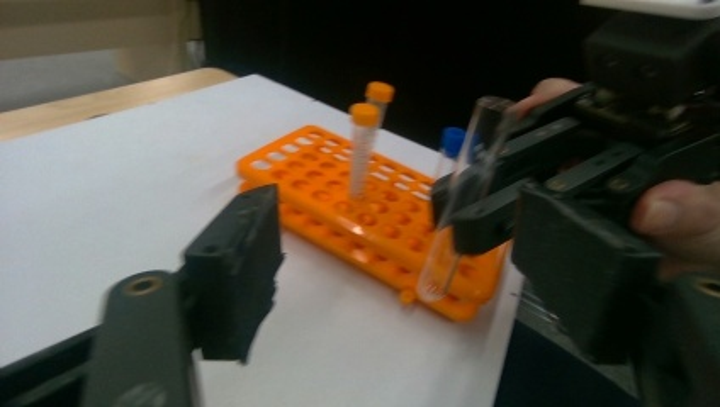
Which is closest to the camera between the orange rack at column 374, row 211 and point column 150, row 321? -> Point column 150, row 321.
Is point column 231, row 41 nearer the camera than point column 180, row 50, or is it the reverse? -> Point column 231, row 41 is closest.
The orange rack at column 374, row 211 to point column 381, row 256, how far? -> About 43 millimeters apart.
